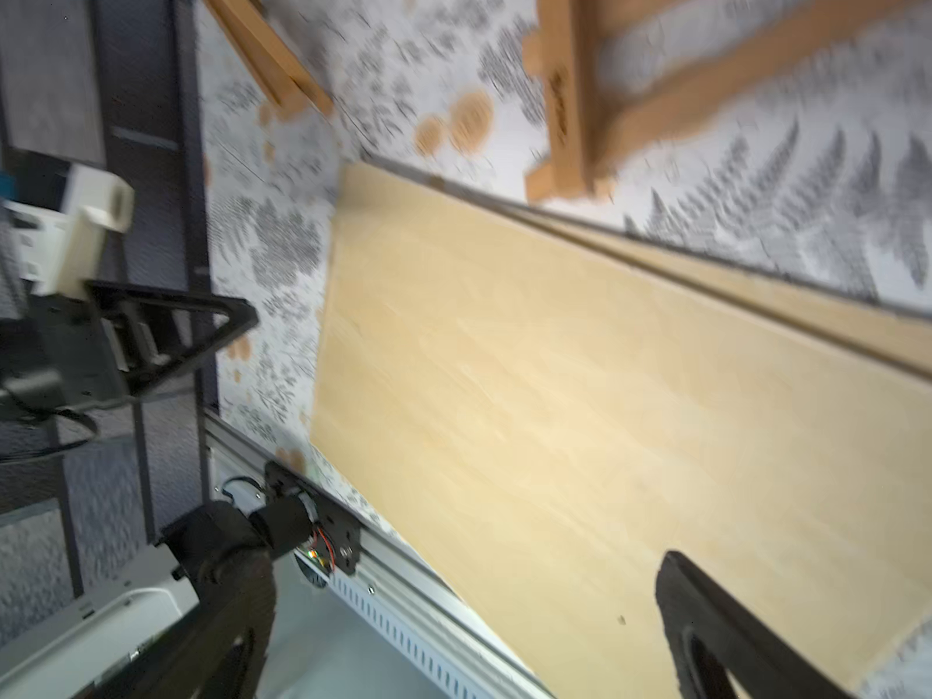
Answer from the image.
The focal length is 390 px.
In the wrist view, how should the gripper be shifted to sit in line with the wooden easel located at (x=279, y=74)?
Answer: Left by 17.3 centimetres / up by 14.2 centimetres
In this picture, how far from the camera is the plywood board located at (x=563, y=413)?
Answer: Approx. 27.9 centimetres
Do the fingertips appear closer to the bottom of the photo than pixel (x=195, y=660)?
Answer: No
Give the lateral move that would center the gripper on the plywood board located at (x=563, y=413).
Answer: Right by 7.0 centimetres
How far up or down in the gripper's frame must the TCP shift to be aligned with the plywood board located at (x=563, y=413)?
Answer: Down by 7.3 centimetres
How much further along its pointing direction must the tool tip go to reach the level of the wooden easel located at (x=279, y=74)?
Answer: Approx. 36.8 centimetres
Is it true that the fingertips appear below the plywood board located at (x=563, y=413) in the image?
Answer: Yes
